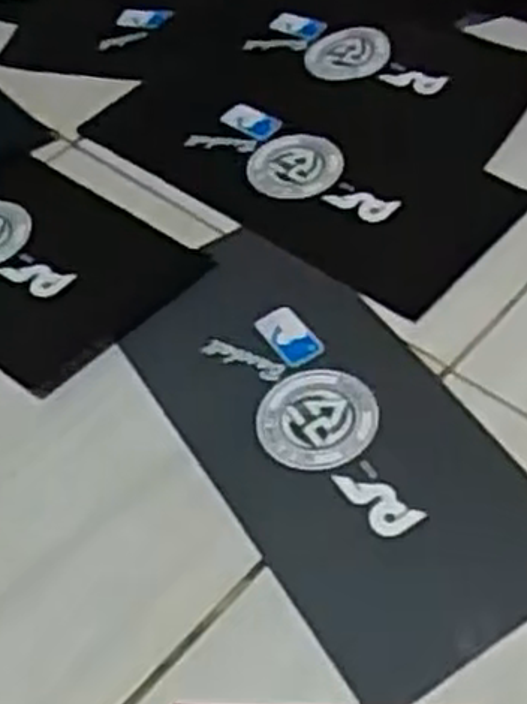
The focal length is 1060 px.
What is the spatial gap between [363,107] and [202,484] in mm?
397

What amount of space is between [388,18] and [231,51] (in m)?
0.151

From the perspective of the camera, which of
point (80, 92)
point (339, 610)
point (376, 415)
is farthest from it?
point (80, 92)

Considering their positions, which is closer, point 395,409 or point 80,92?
point 395,409

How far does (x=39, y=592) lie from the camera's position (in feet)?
2.144

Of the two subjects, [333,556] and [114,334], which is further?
[114,334]

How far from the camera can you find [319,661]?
594 millimetres

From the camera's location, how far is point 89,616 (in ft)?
2.097

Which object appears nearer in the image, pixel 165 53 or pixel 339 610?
pixel 339 610

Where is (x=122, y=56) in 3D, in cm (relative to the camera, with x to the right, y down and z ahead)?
(-13.6, -28.3, 100.6)

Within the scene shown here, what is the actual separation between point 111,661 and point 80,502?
108 mm

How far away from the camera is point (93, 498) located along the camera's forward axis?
687 millimetres

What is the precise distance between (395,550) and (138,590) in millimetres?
151

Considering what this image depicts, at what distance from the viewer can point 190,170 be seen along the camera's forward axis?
0.870 m

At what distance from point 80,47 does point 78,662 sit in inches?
24.02

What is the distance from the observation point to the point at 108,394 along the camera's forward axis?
2.376 ft

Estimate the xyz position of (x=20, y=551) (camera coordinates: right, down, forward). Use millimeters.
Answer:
(-145, 119, 675)

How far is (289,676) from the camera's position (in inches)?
23.30

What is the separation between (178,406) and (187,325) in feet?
0.230

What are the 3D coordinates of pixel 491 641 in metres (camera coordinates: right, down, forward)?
(0.125, 0.156, 0.589)

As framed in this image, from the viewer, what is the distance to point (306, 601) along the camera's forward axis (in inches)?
24.34

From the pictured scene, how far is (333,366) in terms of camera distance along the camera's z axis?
72.3 cm

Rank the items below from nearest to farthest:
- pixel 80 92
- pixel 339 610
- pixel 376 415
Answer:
pixel 339 610
pixel 376 415
pixel 80 92
